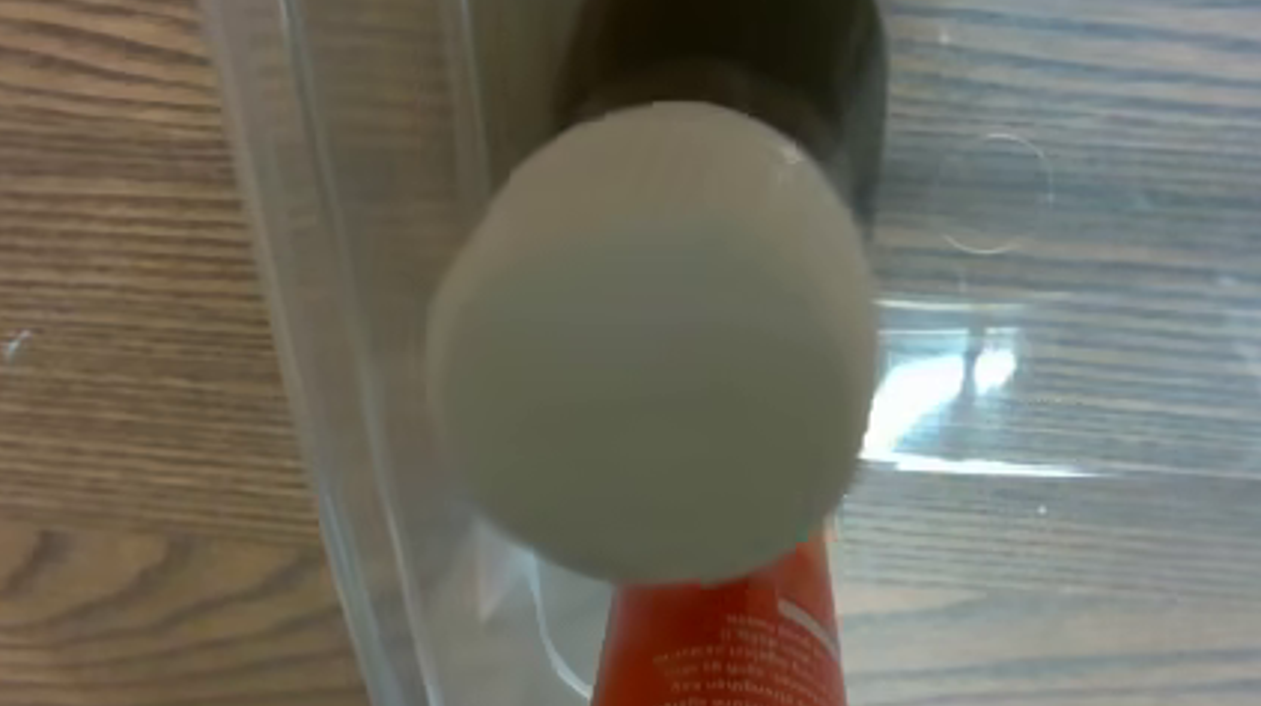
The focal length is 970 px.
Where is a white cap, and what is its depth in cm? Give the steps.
Pixel: (654, 347)
Endpoints: (652, 108), (652, 582)
Span in pixels = 582 − 108 = 474 px
True span ≈ 2.9 cm
Depth = focal length × true span / span in pixels = 970 × 2.9 / 474 = 5.9 cm
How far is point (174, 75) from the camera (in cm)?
16.3
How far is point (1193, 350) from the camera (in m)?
0.176
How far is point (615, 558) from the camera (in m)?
0.063
